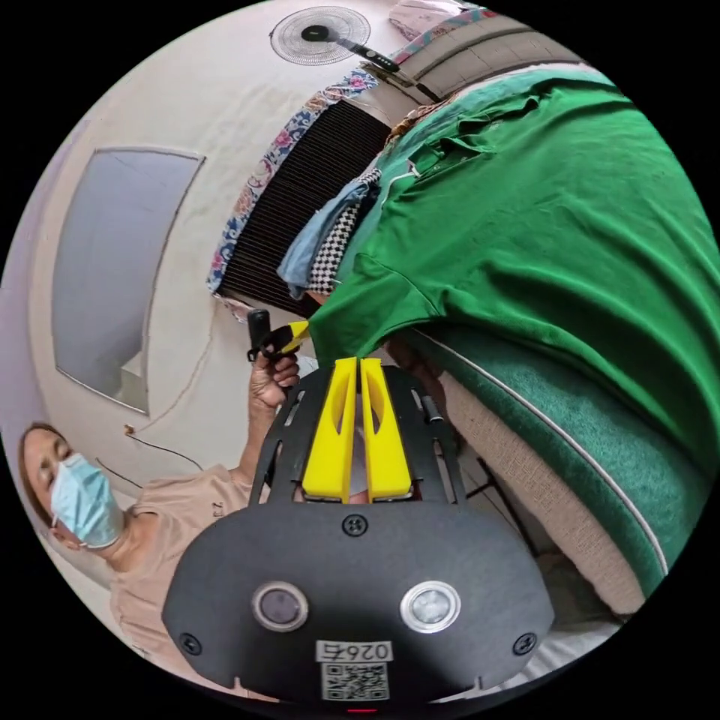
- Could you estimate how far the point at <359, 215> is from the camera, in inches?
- About 23.3 inches.
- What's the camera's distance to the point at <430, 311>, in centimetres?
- About 20.4 centimetres.
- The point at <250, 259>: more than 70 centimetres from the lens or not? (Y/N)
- Y.
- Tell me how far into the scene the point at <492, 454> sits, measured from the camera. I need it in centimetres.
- About 15.9 centimetres.
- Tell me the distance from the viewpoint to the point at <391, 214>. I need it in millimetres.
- About 363 millimetres.
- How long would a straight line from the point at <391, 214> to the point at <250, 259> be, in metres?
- About 0.940 metres.
